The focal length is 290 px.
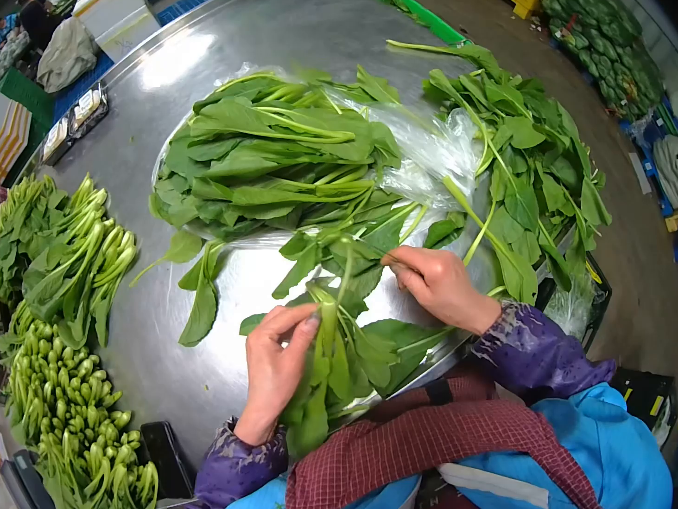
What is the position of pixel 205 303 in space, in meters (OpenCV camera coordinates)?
(-0.214, 0.078, 0.421)

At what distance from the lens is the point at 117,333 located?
0.43 metres

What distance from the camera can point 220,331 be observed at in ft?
1.41

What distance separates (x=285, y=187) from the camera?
1.173 feet

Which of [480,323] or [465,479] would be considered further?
[480,323]

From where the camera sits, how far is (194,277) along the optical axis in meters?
0.42

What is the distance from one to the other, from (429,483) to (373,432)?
0.263 ft

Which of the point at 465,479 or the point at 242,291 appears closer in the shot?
the point at 465,479

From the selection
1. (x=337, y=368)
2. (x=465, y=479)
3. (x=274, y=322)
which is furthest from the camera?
(x=337, y=368)

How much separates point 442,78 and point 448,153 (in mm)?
177

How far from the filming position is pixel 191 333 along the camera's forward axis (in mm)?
418

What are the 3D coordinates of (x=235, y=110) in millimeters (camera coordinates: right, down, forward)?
(-126, -183, 311)

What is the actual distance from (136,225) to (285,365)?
447 mm

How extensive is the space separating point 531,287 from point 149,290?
67.3 cm

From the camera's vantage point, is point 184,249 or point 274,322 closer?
point 274,322

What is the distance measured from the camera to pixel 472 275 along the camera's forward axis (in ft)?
1.42

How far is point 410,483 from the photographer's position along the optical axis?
15.0cm

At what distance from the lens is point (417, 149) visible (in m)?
0.42

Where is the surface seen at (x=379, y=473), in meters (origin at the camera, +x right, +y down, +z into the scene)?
(0.036, 0.165, 0.170)

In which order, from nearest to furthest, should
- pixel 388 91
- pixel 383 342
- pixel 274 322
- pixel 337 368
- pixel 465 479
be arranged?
pixel 465 479, pixel 274 322, pixel 337 368, pixel 383 342, pixel 388 91

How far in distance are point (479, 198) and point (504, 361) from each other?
12.54 inches

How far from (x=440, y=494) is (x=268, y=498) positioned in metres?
0.14

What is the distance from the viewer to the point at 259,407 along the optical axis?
9.29 inches
